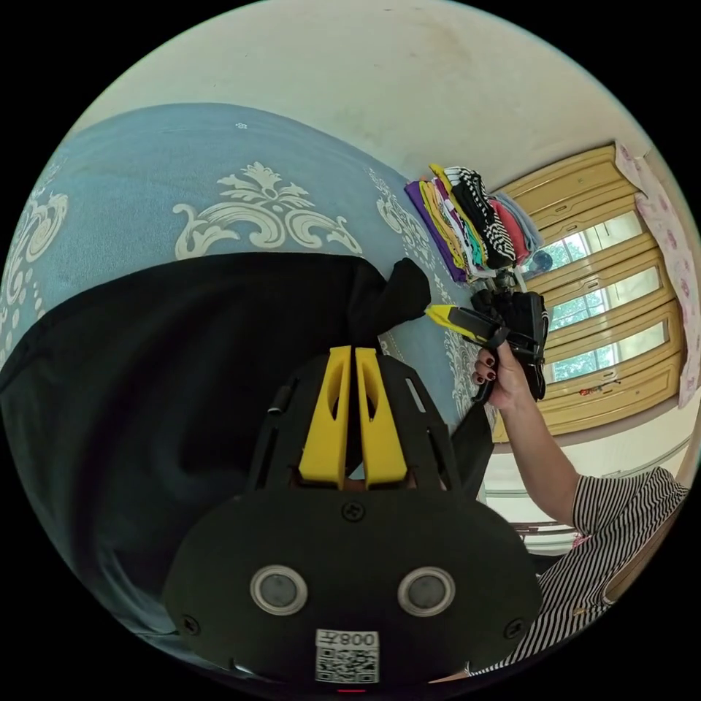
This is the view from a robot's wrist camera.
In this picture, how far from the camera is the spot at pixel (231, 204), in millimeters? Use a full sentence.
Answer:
The distance between the lens and the spot at pixel (231, 204) is 141 millimeters.
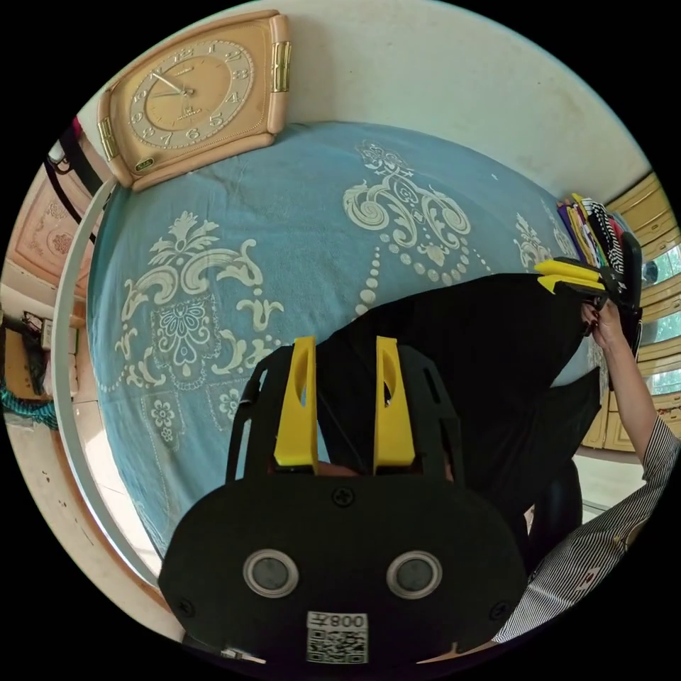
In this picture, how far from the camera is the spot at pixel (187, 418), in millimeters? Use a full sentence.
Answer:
The distance between the lens and the spot at pixel (187, 418) is 170 millimeters.
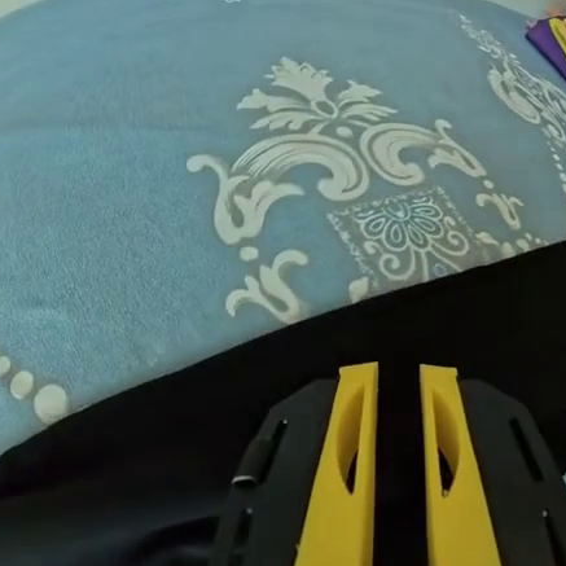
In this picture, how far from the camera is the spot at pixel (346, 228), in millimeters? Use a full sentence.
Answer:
The distance between the lens and the spot at pixel (346, 228) is 212 millimeters.
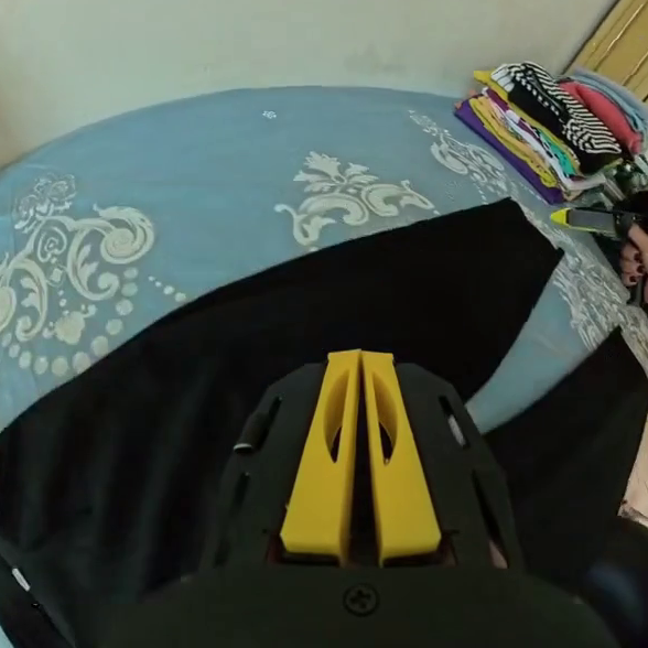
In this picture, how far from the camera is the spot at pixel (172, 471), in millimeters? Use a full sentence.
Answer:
The distance between the lens and the spot at pixel (172, 471) is 181 millimeters.
